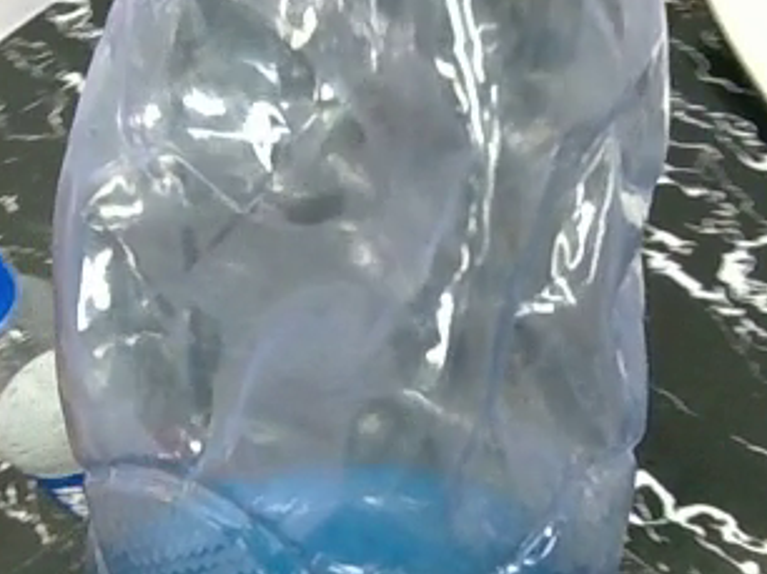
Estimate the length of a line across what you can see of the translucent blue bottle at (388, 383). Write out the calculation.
Actual size ≈ 5.5 cm
Edges: (61, 383), (645, 383)
Size in the image = 645 − 61 = 584 px
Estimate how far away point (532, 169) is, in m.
0.081
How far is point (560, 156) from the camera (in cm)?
8.2
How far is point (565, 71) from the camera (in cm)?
8.1
